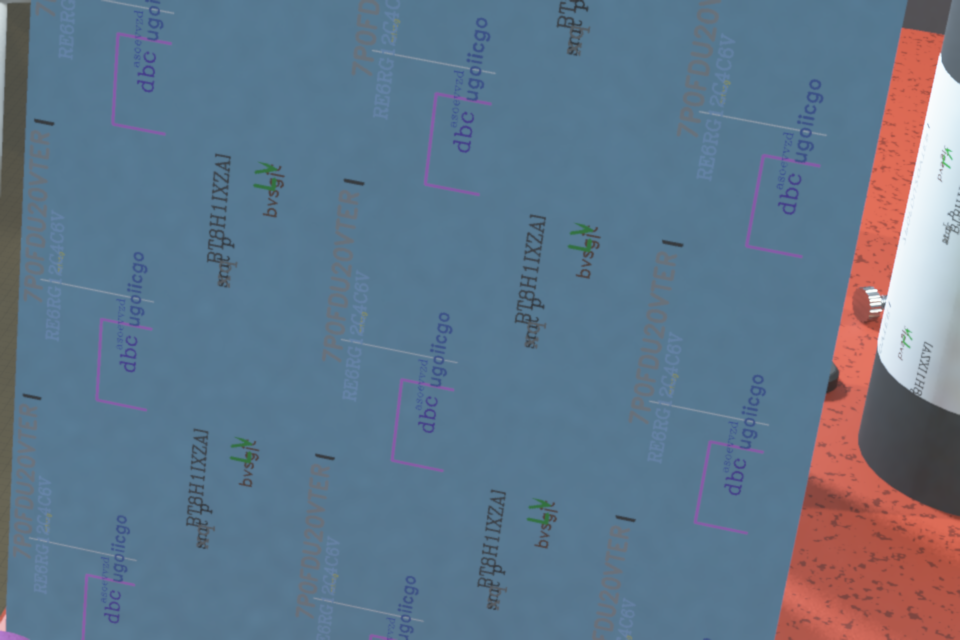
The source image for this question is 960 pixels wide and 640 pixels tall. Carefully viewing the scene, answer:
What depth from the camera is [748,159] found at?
1.954 ft

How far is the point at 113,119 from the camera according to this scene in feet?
2.040

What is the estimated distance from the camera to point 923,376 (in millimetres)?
946

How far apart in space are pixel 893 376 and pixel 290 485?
36.1 cm

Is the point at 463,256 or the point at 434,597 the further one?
the point at 434,597

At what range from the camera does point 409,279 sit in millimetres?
626

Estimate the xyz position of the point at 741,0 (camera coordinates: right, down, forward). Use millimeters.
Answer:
(57, -69, 579)

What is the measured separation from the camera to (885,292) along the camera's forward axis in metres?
1.108

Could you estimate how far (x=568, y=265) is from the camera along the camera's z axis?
2.022 feet

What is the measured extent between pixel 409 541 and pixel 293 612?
0.039 metres

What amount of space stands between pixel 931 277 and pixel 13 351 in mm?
1609

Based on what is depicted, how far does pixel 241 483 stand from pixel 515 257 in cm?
9.7

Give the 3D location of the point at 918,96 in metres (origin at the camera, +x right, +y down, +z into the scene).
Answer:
(0.213, -0.108, 1.298)

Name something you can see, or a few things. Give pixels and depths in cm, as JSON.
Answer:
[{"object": "bolt", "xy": [868, 304], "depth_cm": 107.5}]

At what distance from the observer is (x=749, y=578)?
64.5 cm

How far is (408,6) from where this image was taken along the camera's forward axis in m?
0.595
